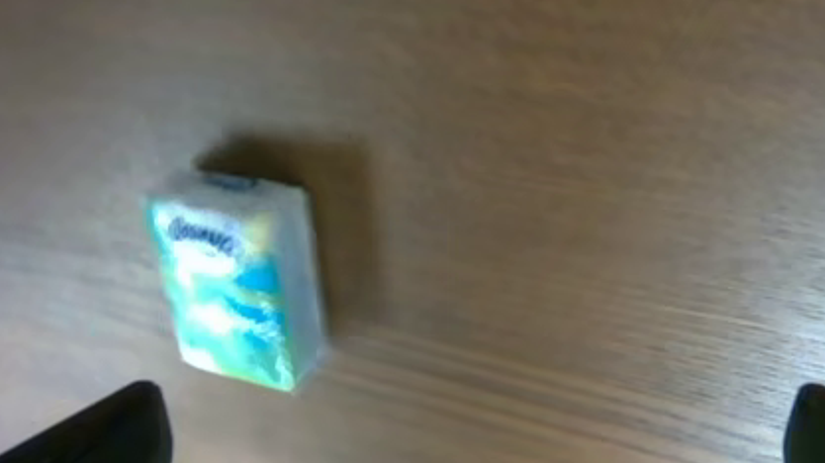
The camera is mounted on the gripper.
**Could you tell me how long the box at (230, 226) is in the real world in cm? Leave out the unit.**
7.6

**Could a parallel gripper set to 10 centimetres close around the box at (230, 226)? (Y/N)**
Y

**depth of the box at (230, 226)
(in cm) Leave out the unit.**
20.8

